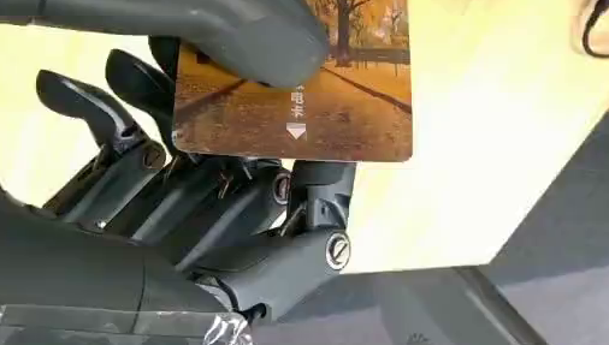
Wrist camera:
how far away is pixel 22,41 from the camera in this shot
Answer in inches. Roughly is fine. -> 10 in.
How far does pixel 520,27 sit from pixel 412,314? Answer in inches. Roughly is fine. -> 47 in.
Measure how far pixel 27,42 and pixel 479,343 are from each other. Answer in inches. Roughly is fine. -> 53 in.
What's the length of the vector from pixel 64,162 to pixel 22,41? Answer in inches. Roughly is fine. -> 3 in.
distance camera pixel 64,162
Answer in inches. Roughly is fine. -> 12 in.
